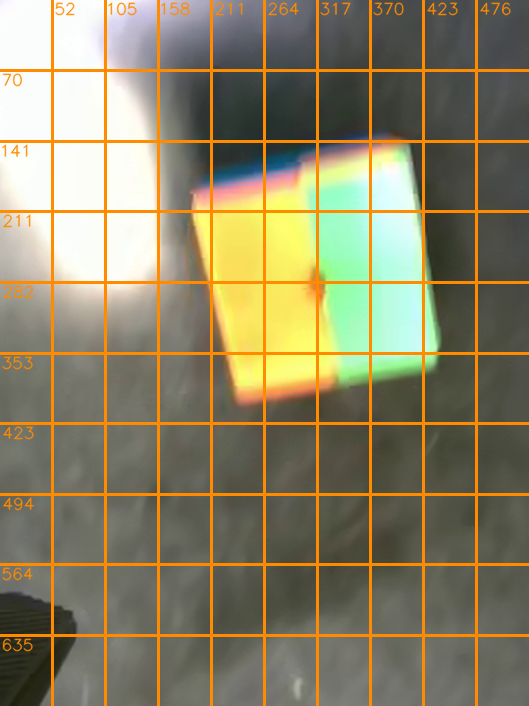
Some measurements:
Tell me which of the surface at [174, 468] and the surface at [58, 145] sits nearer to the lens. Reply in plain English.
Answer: The closer one is the surface at [58, 145].
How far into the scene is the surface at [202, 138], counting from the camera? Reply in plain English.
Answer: 19 cm, roughly.
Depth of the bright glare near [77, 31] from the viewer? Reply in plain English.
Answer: Roughly 18 cm.
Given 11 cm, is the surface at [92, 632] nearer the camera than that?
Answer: No
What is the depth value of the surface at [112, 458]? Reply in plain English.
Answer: Estimated at 23 cm.
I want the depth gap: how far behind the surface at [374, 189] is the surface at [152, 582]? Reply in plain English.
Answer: The surface at [152, 582] sits 10 cm further back.
